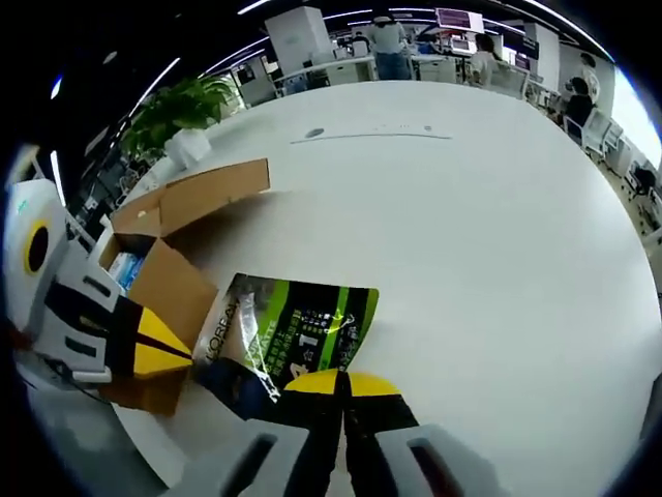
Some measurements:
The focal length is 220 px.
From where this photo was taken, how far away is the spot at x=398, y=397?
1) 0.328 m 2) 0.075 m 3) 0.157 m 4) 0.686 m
2) 0.075 m
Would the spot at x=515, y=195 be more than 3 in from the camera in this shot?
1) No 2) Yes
2) Yes
